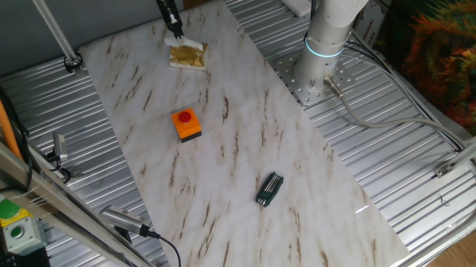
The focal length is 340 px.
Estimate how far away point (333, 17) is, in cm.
95.0
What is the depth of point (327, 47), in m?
1.055
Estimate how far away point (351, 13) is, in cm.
94.0
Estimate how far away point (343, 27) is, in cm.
99.0
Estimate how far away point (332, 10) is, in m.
0.924
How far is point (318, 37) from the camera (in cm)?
103.8
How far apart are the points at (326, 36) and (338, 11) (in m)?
0.102
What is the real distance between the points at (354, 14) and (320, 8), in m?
0.096
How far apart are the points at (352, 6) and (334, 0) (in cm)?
6.0
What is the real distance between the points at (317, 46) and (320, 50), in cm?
1.5
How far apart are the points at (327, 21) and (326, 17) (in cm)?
1.3
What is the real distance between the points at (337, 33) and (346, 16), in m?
0.063
